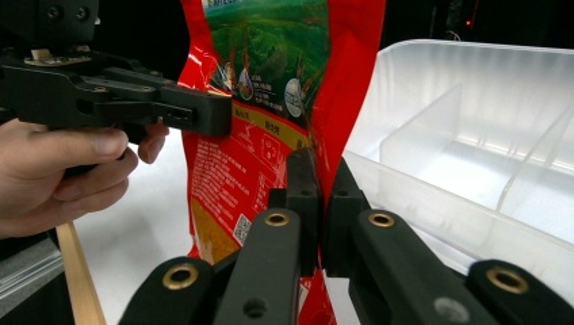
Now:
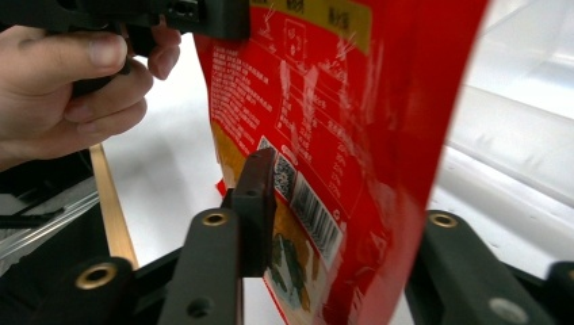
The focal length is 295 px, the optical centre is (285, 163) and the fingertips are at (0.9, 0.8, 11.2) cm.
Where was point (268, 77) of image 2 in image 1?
[246, 168]
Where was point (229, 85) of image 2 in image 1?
[209, 170]
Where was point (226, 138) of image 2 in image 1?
[205, 213]
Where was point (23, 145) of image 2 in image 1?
[5, 224]
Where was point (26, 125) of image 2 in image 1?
[16, 205]
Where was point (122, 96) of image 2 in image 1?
[110, 177]
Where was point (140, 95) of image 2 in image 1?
[125, 175]
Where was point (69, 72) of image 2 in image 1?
[73, 159]
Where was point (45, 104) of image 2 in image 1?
[40, 186]
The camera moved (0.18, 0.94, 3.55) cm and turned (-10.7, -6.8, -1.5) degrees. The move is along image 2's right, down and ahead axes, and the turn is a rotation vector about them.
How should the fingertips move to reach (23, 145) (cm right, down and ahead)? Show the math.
Match in image 1: (5, 224)
Lens distortion: small
Without the rotation = (5, 224) rotated by (10.7, 6.8, 1.5) degrees = (68, 159)
Parallax in x = 68 − 23 = 45 px
Pixels from centre = 68 − 285 = -217 px
Depth = (focal length × move right − pixels from centre × move ahead) / parallax = (295 × 0.18 − (-217) × 3.55) / 45 = (53.1 − (-770.35)) / 45 = 823.45 / 45 = 18.3 cm
Right of the camera ≈ -16.5 cm
Down from the camera ≈ -1.1 cm
From the fingertips = (right, down, depth) − fingertips = (-16.5, -1.1, 18.3) − (0.9, 0.8, 11.2) = (-17.4, -1.9, 7.1) cm
Is that point where the fingertips would close? no
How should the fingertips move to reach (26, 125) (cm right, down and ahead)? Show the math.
Match in image 1: (16, 205)
Lens distortion: small
Without the rotation = (16, 205) rotated by (10.7, 6.8, 1.5) degrees = (75, 142)
Parallax in x = 75 − 26 = 49 px
Pixels from centre = 75 − 285 = -210 px
Depth = (focal length × move right − pixels from centre × move ahead) / parallax = (295 × 0.18 − (-210) × 3.55) / 49 = (53.1 − (-745.5)) / 49 = 798.6 / 49 = 16.3 cm
Right of the camera ≈ -14.5 cm
Down from the camera ≈ -2.1 cm
From the fingertips = (right, down, depth) − fingertips = (-14.5, -2.1, 16.3) − (0.9, 0.8, 11.2) = (-15.4, -2.9, 5.1) cm
Is that point where the fingertips would close? no
